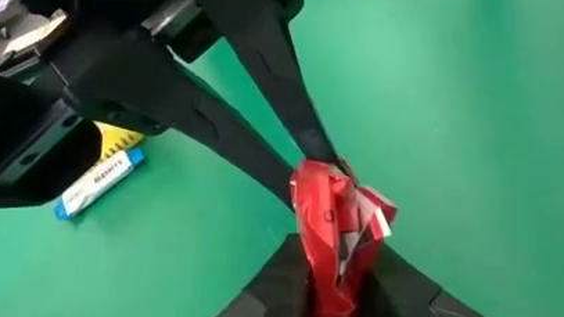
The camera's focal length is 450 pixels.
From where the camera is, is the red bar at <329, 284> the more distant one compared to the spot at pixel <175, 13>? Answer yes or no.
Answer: No
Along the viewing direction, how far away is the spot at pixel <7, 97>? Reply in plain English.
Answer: About 14.0 cm.
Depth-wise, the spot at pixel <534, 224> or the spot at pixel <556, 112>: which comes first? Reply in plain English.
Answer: The spot at pixel <534, 224>, I think.
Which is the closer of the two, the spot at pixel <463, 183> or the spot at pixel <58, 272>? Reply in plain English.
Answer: The spot at pixel <463, 183> is nearer.
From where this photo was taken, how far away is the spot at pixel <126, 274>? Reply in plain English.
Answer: 33.4 cm or so.
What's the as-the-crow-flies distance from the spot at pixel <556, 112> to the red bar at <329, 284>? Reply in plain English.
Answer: I'd say 25.1 cm.
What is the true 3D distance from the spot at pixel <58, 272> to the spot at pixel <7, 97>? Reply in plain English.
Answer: Somewhere around 27.3 cm.
